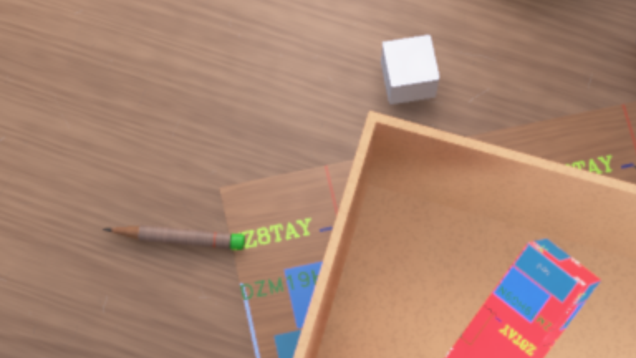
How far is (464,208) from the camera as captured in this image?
109.9cm

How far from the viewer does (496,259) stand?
3.590 feet

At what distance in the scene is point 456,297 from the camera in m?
1.085

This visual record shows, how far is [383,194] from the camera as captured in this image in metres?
1.109

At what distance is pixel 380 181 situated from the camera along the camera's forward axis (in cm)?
109.9

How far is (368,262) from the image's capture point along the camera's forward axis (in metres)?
1.093

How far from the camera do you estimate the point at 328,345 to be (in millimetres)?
1074

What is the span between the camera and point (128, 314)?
1086mm

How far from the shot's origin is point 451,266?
109.3 cm
